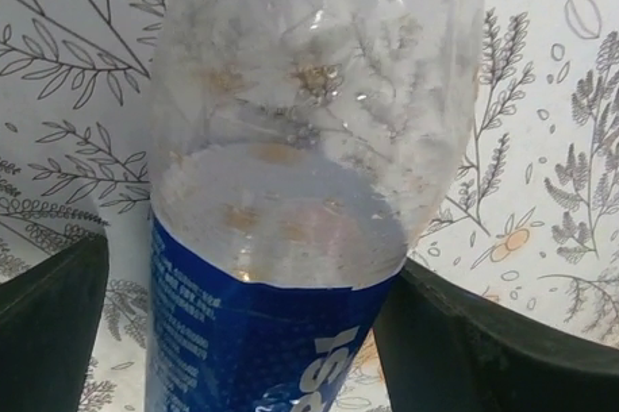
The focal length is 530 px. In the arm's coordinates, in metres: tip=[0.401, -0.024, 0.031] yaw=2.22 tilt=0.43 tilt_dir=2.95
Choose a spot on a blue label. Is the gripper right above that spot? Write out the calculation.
Blue label: at (248, 358)
Where the gripper would land: (234, 252)
Gap right in the image ≈ -0.011 m, after correcting for the viewing angle (in raw pixels, the point is right of the landing spot)
Gap up in the image ≈ 0.012 m, after correcting for the viewing angle (in raw pixels, the point is below the landing spot)
Image right, in the arm's axes = (cos(yaw), sin(yaw)) = (cos(2.22), sin(2.22)) = (-0.605, 0.797)
Image up, in the arm's axes = (-sin(yaw), cos(yaw)) = (-0.797, -0.605)
Move = gap right × image right + gap up × image up = -0.011 × (-0.605, 0.797) + 0.012 × (-0.797, -0.605) = (-0.003, -0.016) m
Goal = tip + move = (0.401, -0.024) + (-0.003, -0.016) = (0.398, -0.040) m
Length of the move = √((-0.003)² + (-0.016)²) = 0.016 m
Lined up (within 0.02 m)? 0.016 < 0.02, so yes
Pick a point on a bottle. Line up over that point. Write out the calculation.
Bottle: at (320, 47)
Where the gripper would land: (234, 252)
Gap right in the image ≈ 0.024 m
Gap up in the image ≈ 0.055 m
Image right, in the arm's axes = (cos(yaw), sin(yaw)) = (cos(2.22), sin(2.22)) = (-0.605, 0.797)
Image up, in the arm's axes = (-sin(yaw), cos(yaw)) = (-0.797, -0.605)
Move = gap right × image right + gap up × image up = 0.024 × (-0.605, 0.797) + 0.055 × (-0.797, -0.605) = (-0.058, -0.014) m
Goal = tip + move = (0.401, -0.024) + (-0.058, -0.014) = (0.343, -0.038) m
Length of the move = √((-0.058)² + (-0.014)²) = 0.060 m
Lined up before moving (within 0.02 m)? 0.060 ≥ 0.02, so no
